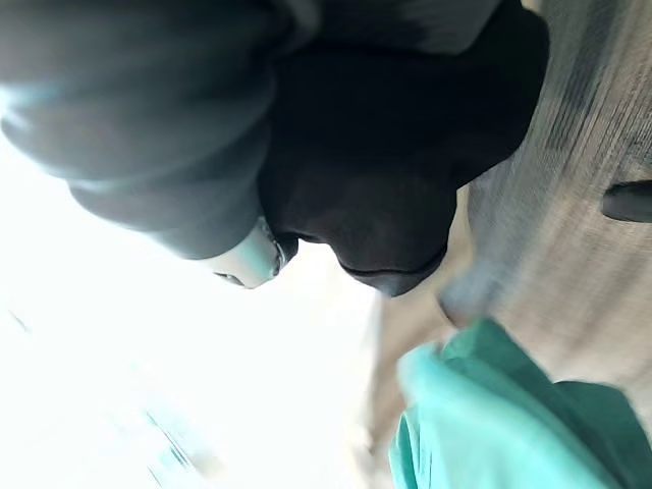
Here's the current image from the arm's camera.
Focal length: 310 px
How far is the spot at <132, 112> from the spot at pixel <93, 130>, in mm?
10 mm
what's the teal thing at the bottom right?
a piece of folded or crumpled fabric
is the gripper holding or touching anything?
Can't tell for sure, the dark shapes at the top hide any contact and the view is blurry.
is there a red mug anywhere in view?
No, there's no red mug in view.
